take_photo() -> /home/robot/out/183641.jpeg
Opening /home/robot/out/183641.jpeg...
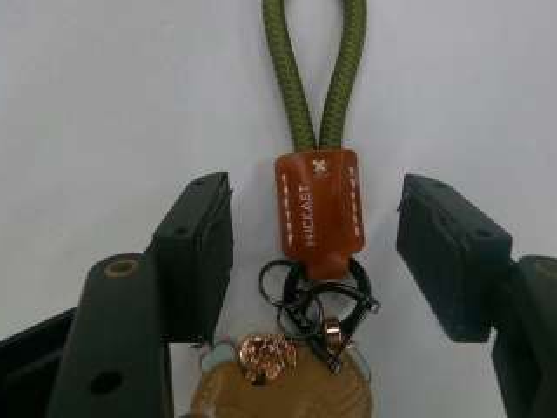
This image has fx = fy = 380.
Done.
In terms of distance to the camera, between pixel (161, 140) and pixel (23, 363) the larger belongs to pixel (161, 140).
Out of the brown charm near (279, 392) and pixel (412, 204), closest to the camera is pixel (412, 204).
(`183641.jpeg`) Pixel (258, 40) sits 12.2 centimetres from the camera.
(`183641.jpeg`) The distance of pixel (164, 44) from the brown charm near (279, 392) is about 11.7 centimetres.
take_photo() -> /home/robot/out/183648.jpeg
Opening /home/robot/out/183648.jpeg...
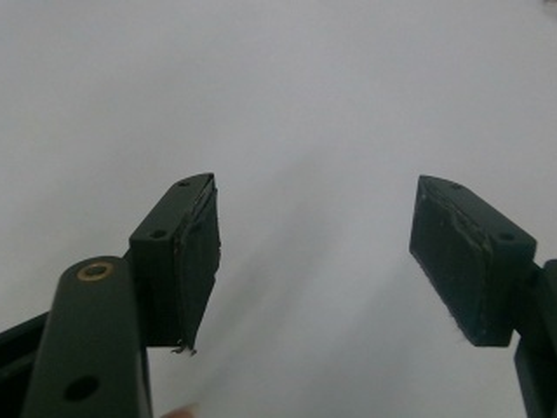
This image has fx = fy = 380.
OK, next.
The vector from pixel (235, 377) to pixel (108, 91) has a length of 13.3 centimetres.
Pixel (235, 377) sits 14.5 centimetres from the camera.
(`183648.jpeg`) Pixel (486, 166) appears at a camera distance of 17.6 centimetres.
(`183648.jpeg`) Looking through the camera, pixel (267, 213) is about 16.2 centimetres away.
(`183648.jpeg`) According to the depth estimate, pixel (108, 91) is 17.0 centimetres from the camera.
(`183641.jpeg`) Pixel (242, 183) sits 12.5 centimetres from the camera.
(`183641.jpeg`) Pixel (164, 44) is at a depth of 12.1 centimetres.
